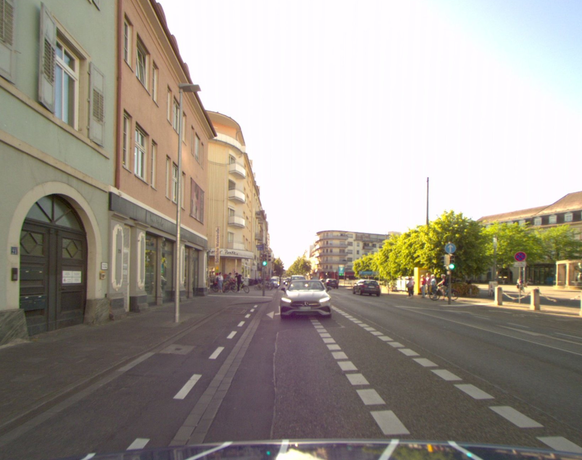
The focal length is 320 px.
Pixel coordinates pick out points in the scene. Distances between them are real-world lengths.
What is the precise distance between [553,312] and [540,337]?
8834mm

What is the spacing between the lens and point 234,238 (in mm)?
40994

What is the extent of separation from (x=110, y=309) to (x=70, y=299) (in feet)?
3.87

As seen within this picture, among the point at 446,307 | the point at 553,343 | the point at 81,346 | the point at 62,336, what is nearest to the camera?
the point at 81,346

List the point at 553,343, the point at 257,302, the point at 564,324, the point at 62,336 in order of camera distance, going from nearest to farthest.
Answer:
the point at 62,336, the point at 553,343, the point at 564,324, the point at 257,302

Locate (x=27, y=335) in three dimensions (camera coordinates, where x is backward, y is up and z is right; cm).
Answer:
(-662, -226, -567)

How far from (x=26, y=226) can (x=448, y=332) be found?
36.4ft

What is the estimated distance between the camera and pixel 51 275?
7.47 m

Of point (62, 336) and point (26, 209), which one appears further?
point (62, 336)

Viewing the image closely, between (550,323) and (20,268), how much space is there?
56.4 feet

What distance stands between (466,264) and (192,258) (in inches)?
835

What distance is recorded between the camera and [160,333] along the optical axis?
8.34m

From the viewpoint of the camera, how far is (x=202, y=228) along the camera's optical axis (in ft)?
68.4

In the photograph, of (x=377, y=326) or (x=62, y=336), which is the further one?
(x=377, y=326)

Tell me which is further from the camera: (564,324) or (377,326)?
(564,324)

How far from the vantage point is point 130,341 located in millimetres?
7258

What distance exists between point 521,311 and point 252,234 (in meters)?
39.9

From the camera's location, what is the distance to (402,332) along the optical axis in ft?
29.9

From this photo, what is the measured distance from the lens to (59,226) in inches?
333

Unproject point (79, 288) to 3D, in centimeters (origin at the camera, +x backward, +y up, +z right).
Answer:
(-855, -159, -573)

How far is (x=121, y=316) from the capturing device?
9.77 metres

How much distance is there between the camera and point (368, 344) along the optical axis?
7599 millimetres

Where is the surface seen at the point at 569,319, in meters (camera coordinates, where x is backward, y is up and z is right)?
(-13.41, -3.79, 11.74)
